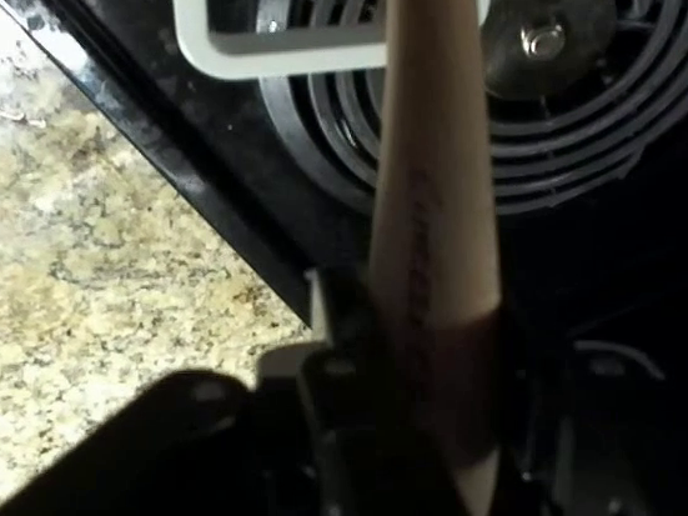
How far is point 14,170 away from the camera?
44.5cm

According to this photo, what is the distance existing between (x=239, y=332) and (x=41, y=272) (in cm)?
13.0

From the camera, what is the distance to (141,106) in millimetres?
362

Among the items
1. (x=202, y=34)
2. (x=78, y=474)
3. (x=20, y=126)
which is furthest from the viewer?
(x=20, y=126)

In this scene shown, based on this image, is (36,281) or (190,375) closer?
(190,375)

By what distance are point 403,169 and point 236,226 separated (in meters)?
0.268

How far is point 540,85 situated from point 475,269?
25.6 cm

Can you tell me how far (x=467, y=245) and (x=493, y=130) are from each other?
257 millimetres

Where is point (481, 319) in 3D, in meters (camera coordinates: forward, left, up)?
(0.152, -0.022, -0.010)

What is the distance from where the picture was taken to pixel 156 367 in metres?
0.578

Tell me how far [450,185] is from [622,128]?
11.35 inches

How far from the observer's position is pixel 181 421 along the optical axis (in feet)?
0.367

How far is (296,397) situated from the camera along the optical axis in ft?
0.423

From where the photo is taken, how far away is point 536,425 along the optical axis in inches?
5.50

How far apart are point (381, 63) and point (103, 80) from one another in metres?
0.152

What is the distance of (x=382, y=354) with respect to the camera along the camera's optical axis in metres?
0.137

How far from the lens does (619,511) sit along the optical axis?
0.105m

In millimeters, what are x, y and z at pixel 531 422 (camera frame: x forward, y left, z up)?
(141, -28, -25)

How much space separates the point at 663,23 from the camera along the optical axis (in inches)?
14.99

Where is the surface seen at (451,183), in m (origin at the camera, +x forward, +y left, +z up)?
(0.152, -0.017, 0.012)

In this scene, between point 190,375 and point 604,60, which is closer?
point 190,375

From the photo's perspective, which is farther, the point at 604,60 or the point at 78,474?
the point at 604,60

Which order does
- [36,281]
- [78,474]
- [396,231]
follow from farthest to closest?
1. [36,281]
2. [396,231]
3. [78,474]
